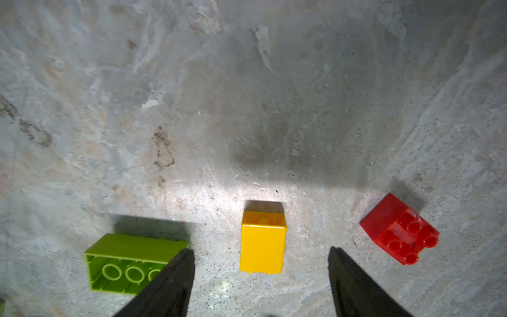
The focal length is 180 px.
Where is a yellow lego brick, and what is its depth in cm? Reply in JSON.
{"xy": [263, 226], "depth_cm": 12.3}
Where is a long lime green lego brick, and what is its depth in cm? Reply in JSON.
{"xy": [125, 260], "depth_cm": 13.1}
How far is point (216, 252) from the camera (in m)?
0.149
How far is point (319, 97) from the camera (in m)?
0.118
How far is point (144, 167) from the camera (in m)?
0.130
